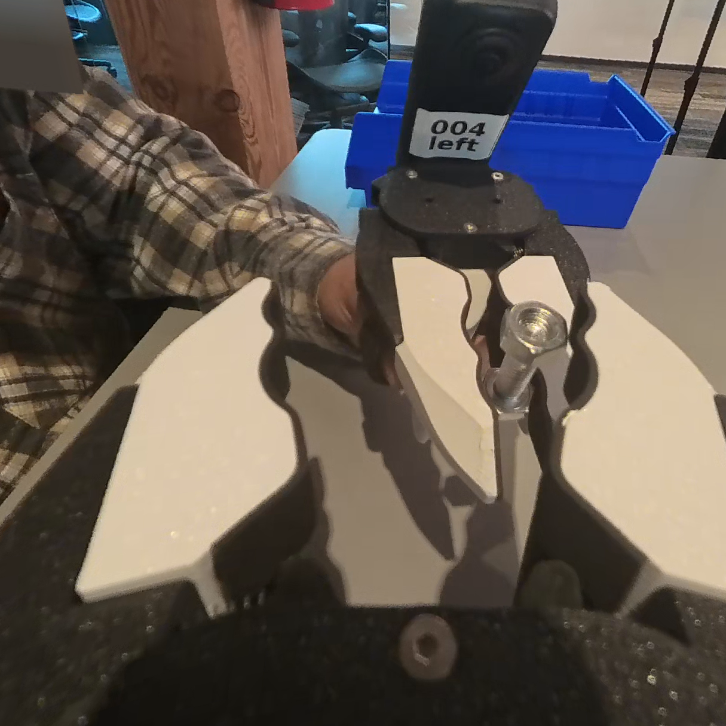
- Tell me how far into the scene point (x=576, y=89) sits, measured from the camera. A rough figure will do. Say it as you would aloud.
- Fifty-two centimetres.
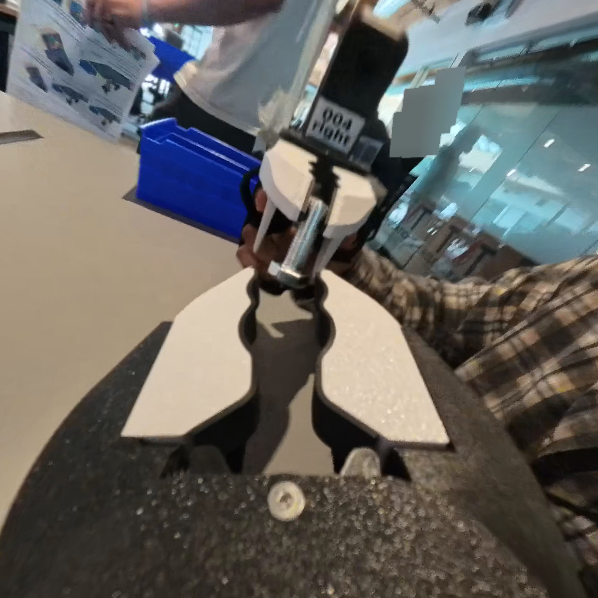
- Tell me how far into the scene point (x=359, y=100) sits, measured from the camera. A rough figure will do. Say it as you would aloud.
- Twenty-two centimetres.
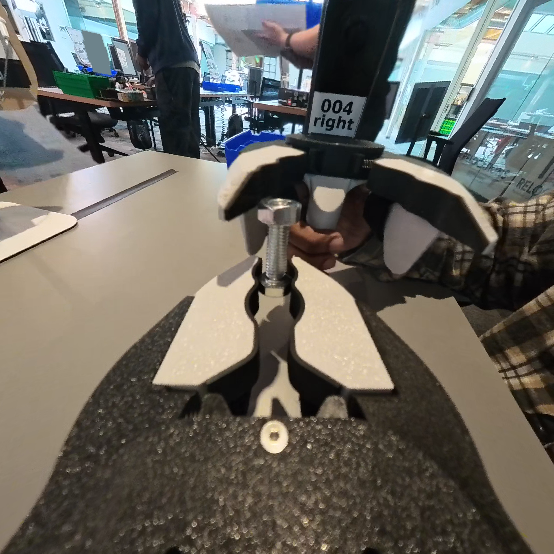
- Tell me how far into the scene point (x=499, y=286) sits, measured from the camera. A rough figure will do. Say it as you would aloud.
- Thirty-two centimetres.
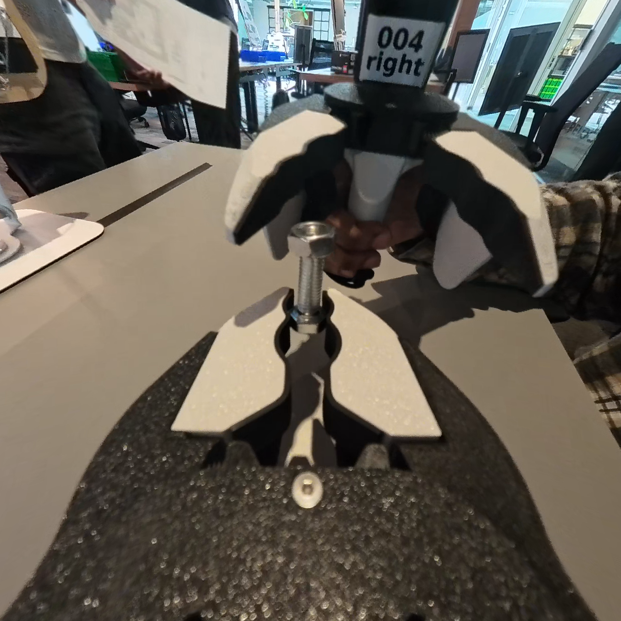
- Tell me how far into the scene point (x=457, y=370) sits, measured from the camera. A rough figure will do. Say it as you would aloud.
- Twenty-three centimetres.
